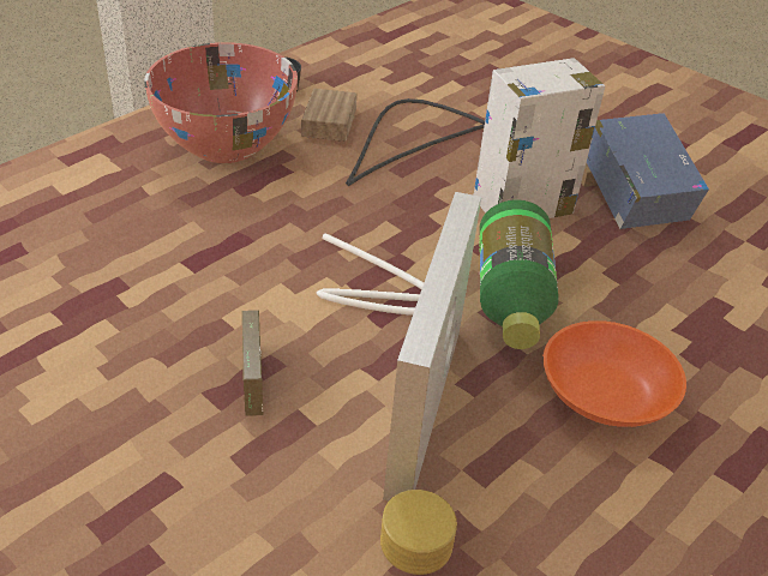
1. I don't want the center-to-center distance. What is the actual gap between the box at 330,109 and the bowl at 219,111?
2.5 centimeters
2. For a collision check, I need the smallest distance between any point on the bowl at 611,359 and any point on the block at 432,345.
7.2 centimeters
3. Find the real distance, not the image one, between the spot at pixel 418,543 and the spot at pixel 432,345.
13.7 centimeters
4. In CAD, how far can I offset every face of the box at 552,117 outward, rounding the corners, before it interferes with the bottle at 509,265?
4.1 centimeters
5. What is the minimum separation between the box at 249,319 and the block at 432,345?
11.1 centimeters
